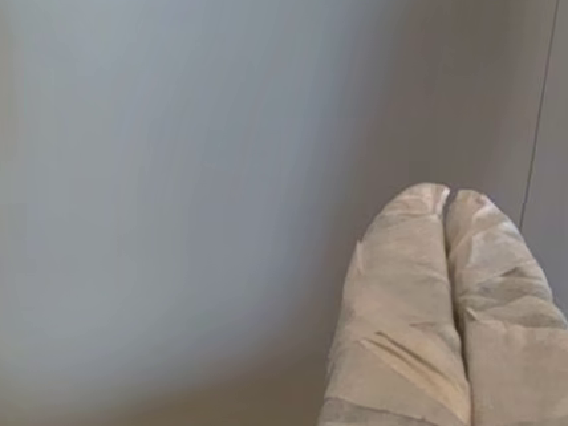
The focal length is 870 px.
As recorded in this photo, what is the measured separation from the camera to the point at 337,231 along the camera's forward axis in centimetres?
46.9

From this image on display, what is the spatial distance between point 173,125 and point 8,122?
0.223 ft

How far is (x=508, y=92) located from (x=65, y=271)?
24.4 cm

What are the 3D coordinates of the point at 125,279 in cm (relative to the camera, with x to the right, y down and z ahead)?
(-7.6, 3.3, 42.8)

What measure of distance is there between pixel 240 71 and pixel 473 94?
0.440 ft

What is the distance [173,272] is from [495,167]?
0.193 m

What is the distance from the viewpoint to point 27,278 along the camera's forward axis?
0.405 metres

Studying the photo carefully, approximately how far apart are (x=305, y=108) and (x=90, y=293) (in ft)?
0.447

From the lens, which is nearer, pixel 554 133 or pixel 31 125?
pixel 31 125

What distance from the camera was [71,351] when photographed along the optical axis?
1.456 feet

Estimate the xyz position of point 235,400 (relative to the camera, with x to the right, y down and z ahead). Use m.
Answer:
(-0.028, 0.114, 0.523)

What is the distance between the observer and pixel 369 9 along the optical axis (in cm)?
39.2

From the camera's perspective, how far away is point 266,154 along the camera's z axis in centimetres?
41.8

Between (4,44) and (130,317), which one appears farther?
(130,317)

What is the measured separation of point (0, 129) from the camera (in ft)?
1.170

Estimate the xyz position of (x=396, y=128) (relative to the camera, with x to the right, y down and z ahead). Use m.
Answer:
(0.058, -0.043, 0.441)

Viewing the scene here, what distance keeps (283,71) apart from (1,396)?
215mm

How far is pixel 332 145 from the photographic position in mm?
431

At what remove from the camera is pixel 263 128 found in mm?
407

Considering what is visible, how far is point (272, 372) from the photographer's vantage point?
20.53 inches
